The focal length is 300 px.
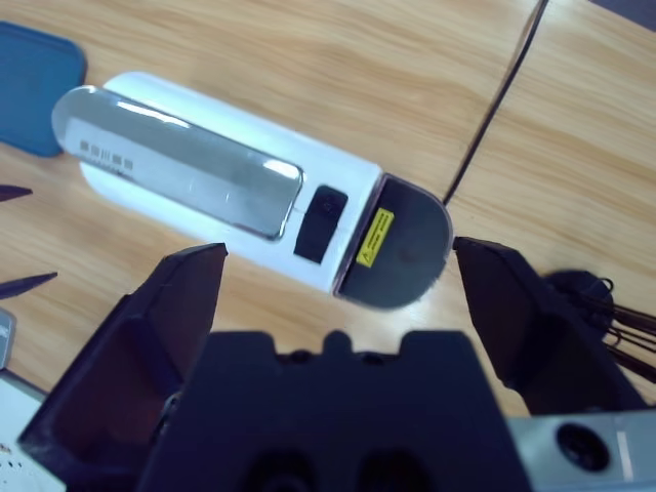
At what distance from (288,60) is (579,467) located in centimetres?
46.1

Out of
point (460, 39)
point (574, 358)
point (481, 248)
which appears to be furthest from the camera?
point (460, 39)

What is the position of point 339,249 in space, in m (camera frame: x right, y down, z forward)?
(0.002, -0.006, 0.185)

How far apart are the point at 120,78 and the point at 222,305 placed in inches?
11.73

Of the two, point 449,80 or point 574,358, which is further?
point 449,80

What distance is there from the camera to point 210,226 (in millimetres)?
200

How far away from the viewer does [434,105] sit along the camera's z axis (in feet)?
1.24

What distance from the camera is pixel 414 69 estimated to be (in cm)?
37.5

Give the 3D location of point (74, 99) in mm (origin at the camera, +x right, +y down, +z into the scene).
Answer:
(-167, -102, 188)

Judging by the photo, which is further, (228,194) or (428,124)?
(428,124)

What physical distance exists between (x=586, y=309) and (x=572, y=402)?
392 millimetres

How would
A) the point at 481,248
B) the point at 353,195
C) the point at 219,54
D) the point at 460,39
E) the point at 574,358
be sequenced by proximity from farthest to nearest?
the point at 219,54 > the point at 460,39 > the point at 353,195 > the point at 481,248 > the point at 574,358

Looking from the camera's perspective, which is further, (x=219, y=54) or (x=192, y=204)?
(x=219, y=54)

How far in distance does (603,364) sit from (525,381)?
2.5cm

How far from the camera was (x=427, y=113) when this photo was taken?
379 mm

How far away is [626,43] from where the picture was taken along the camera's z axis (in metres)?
0.34

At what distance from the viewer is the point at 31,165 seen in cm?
44.0

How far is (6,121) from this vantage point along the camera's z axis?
0.43 meters

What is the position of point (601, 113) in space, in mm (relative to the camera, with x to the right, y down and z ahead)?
(318, -177, 357)

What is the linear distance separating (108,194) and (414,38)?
0.38m

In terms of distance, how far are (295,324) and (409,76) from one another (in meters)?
0.35

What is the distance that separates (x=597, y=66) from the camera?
13.84 inches

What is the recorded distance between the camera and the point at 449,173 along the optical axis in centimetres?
38.3
